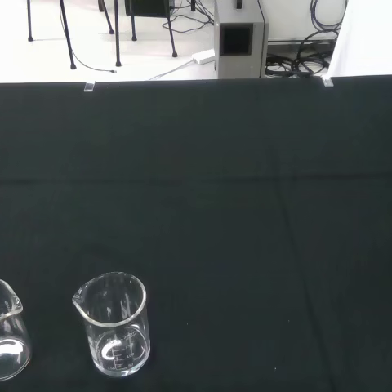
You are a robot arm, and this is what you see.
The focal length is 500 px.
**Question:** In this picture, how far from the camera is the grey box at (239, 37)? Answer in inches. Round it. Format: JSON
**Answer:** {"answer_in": 87}

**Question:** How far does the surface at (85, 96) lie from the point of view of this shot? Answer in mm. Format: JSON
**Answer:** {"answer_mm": 1006}

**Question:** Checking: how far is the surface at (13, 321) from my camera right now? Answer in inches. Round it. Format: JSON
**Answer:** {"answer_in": 20}

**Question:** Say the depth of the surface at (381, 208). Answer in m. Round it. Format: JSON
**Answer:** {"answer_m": 0.75}

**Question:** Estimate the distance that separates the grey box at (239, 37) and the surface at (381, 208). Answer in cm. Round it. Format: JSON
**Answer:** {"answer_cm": 164}

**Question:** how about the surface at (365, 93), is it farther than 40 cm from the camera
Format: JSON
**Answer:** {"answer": true}

